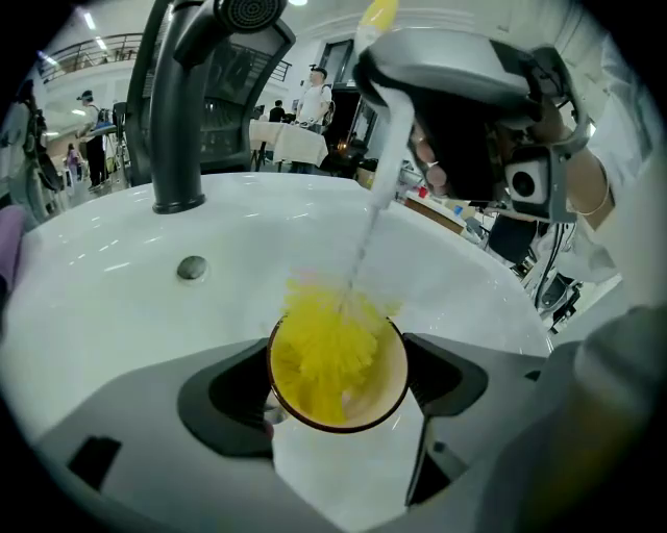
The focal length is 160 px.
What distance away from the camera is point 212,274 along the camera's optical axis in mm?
92

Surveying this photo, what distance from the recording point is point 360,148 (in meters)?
3.03

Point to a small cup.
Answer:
(383,387)

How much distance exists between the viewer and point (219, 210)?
4.36 inches

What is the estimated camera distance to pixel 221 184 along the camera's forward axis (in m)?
0.14

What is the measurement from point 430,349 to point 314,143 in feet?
7.28

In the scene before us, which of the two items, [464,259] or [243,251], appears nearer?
[243,251]

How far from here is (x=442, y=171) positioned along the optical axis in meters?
0.08

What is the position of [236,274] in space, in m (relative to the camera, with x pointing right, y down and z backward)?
(-0.071, 0.008, -0.103)

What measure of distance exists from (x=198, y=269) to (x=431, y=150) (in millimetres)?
166

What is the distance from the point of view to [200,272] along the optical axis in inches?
3.43

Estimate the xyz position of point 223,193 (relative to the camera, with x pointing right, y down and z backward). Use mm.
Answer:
(-109, -70, -130)

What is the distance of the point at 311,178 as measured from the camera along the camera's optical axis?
0.25 meters

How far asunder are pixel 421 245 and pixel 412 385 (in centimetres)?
16.8

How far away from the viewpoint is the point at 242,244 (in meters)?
0.11

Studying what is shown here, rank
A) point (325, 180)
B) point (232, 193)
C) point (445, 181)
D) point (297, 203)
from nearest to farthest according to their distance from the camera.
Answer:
point (445, 181)
point (232, 193)
point (297, 203)
point (325, 180)

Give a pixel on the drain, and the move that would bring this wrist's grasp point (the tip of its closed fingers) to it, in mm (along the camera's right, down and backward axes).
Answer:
(192,268), offset (-102, -50, 26)

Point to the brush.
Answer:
[323,350]

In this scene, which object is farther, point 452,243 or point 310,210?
point 452,243

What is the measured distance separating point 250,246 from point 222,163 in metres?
0.60
